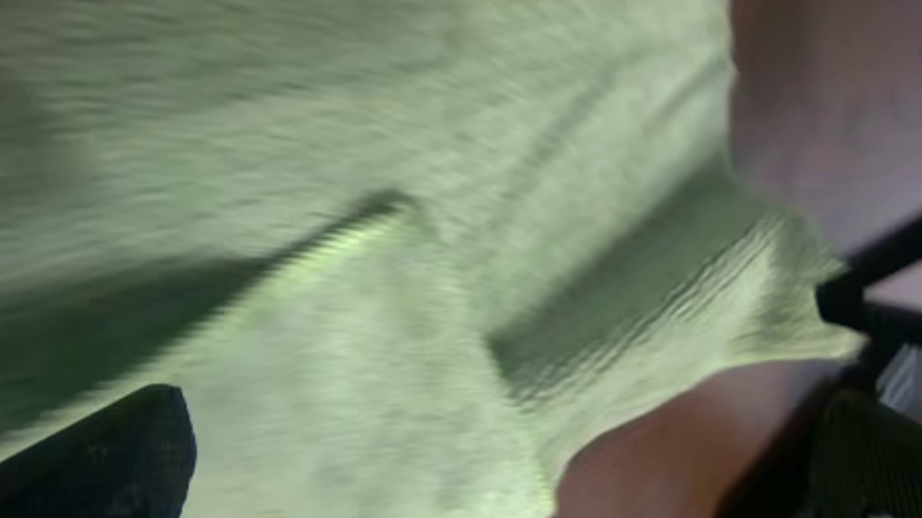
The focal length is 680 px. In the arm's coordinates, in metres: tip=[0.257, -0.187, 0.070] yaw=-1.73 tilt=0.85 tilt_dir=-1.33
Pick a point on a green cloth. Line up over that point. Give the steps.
Green cloth: pixel (279, 74)
Where the gripper would land: (229, 291)
Error right in the picture ~ 0.014 m
Error up in the picture ~ 0.048 m
Picture right, in the arm's axes = (cos(yaw), sin(yaw)) = (cos(-1.73), sin(-1.73)) = (-0.159, -0.987)
Picture up, in the arm's axes = (-sin(yaw), cos(yaw)) = (0.987, -0.159)
Move = error right * picture right + error up * picture up = 0.014 * (-0.159, -0.987) + 0.048 * (0.987, -0.159) = (0.045, -0.021) m
Goal = tip + move = (0.257, -0.187) + (0.045, -0.021) = (0.302, -0.208) m
Length of the move = sqrt(0.045**2 + (-0.021)**2) = 0.050 m
Lined up before the move (within 0.02 m)? 0.050 >= 0.02, so no
